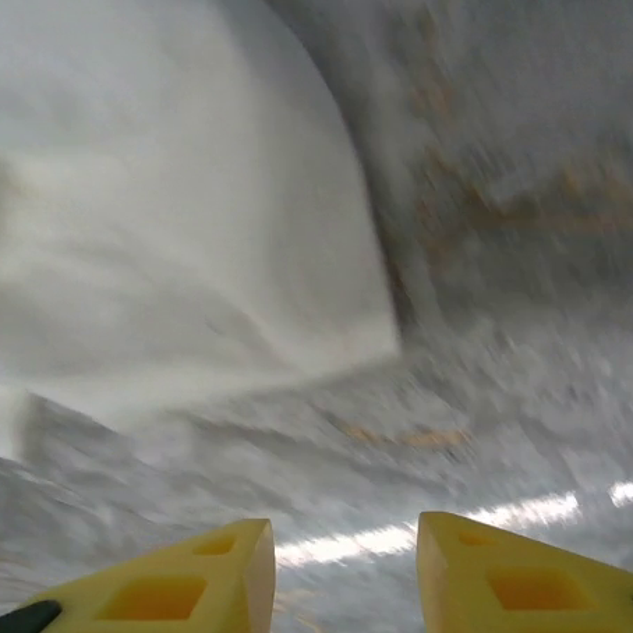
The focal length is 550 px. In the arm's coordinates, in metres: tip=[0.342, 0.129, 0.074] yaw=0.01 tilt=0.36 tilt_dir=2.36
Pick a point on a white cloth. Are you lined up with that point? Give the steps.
White cloth: pixel (134, 233)
Spot straight below the gripper: (399, 424)
Gap right in the picture ≈ -0.075 m
Gap up in the picture ≈ 0.053 m
Picture right, in the arm's axes = (cos(yaw), sin(yaw)) = (cos(0.01), sin(0.01)) = (1.000, 0.010)
Picture up, in the arm's axes = (-sin(yaw), cos(yaw)) = (-0.010, 1.000)
Move = gap right · picture right + gap up · picture up = -0.075 · (1.000, 0.010) + 0.053 · (-0.010, 1.000) = (-0.076, 0.052) m
Target = tip + move = (0.342, 0.129) + (-0.076, 0.052) = (0.266, 0.181) m
Distance to move = √((-0.076)² + 0.052²) = 0.092 m
Lined up (within 0.02 m)? 0.092 ≥ 0.02, so no
